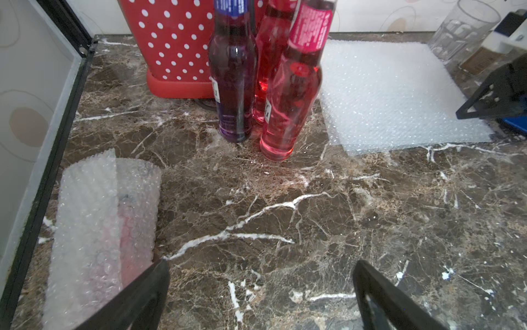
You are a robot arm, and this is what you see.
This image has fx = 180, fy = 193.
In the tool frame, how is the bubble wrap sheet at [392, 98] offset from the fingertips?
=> 261 mm right; 34 mm up; 318 mm forward
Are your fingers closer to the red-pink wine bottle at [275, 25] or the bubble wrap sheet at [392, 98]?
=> the red-pink wine bottle
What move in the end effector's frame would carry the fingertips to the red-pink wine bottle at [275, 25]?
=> 15 mm right; 123 mm up; 172 mm forward
